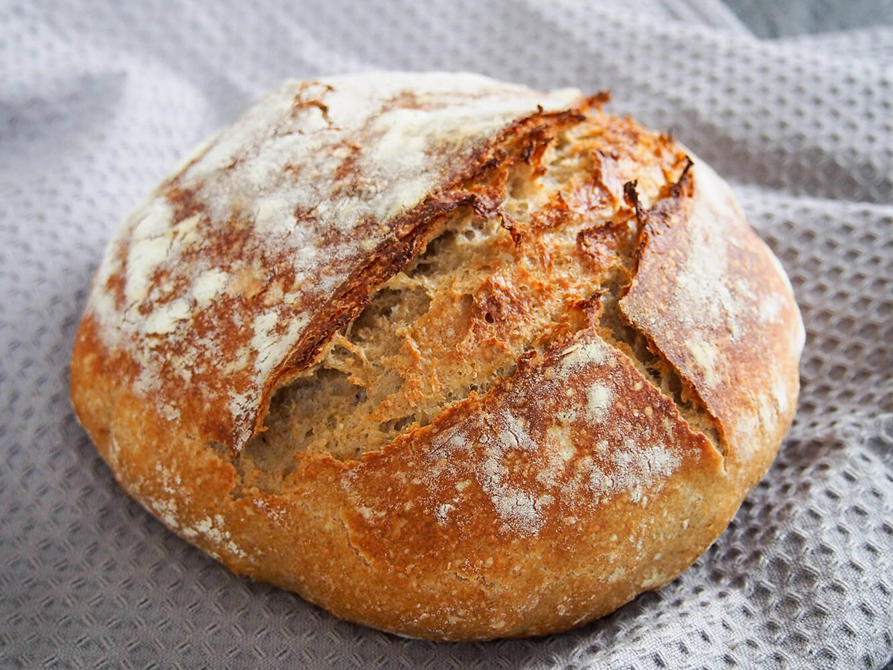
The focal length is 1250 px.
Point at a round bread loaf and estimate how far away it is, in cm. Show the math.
Location: (441, 352)
Edges: (77, 336), (795, 374)
Apparent size = √((795 − 77)² + (374 − 336)²) = 719 px
True size ≈ 21.0 cm
Depth = focal length × true size ÷ apparent size = 1250 × 21.0 ÷ 719 = 36.5 cm
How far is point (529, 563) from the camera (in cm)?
35.0
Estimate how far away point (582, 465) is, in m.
0.348
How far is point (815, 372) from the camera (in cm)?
44.3
